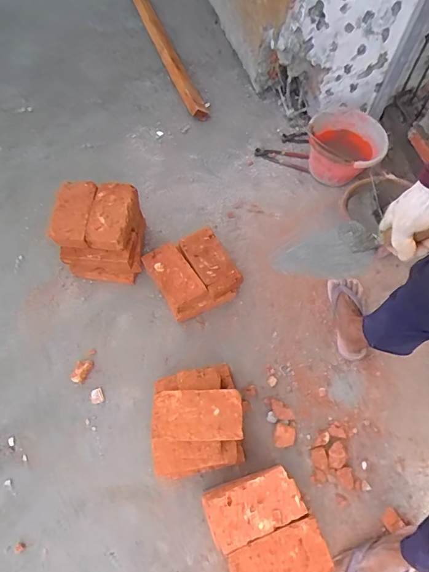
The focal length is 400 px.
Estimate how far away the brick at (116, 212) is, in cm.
110.8
